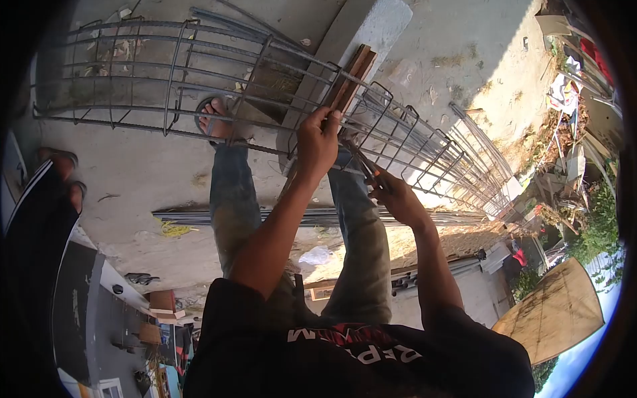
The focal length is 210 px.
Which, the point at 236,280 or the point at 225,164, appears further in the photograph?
the point at 225,164

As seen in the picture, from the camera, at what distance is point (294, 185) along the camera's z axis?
33.9 centimetres

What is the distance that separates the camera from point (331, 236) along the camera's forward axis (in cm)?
154.9

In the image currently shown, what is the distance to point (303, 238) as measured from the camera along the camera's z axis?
4.741 feet

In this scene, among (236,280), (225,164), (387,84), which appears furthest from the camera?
(387,84)

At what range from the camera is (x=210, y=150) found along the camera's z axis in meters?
0.688

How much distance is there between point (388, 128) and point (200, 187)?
86.9 centimetres

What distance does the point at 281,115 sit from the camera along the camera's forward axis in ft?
2.181

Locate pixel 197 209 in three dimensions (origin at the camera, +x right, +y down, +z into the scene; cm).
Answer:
(-59.5, 5.3, 89.2)

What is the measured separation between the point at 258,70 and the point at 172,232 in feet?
3.111

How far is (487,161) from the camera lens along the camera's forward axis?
4.122 ft

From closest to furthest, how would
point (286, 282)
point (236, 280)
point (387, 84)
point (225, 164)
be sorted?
1. point (236, 280)
2. point (286, 282)
3. point (225, 164)
4. point (387, 84)

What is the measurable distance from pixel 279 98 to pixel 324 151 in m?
0.434

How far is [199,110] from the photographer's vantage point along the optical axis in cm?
53.6

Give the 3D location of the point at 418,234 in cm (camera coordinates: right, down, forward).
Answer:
(19.8, 7.1, 36.9)

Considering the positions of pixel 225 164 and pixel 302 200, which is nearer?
pixel 302 200

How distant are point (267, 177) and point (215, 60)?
58.3cm

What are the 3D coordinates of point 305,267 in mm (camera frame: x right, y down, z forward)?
(-128, 663, 1904)

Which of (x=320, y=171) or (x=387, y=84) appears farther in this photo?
(x=387, y=84)

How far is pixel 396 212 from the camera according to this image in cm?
39.1

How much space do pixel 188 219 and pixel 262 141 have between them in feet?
1.912

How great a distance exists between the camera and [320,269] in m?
2.048

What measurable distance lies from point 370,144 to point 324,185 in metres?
0.320
